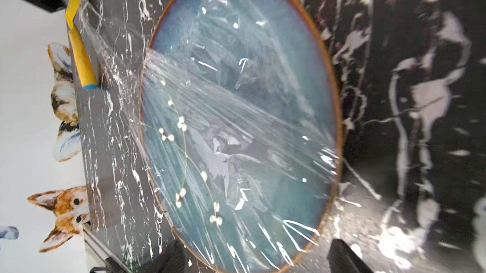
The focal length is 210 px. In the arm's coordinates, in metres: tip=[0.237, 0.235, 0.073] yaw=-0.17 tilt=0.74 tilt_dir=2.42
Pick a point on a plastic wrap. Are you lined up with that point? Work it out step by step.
Plastic wrap: at (227, 94)
Going straight down, the gripper lands at: (312, 205)
Gap right in the image ≈ -0.072 m
Gap up in the image ≈ 0.072 m
Image right, in the arm's axes = (cos(yaw), sin(yaw)) = (cos(-0.17), sin(-0.17)) = (0.986, -0.169)
Image up, in the arm's axes = (-sin(yaw), cos(yaw)) = (0.169, 0.986)
Move = gap right × image right + gap up × image up = -0.072 × (0.986, -0.169) + 0.072 × (0.169, 0.986) = (-0.059, 0.083) m
New position = tip + move = (0.237, 0.235) + (-0.059, 0.083) = (0.178, 0.318) m
Length of the move = √((-0.059)² + 0.083²) = 0.102 m
Lined up (within 0.02 m)? 0.102 ≥ 0.02, so no
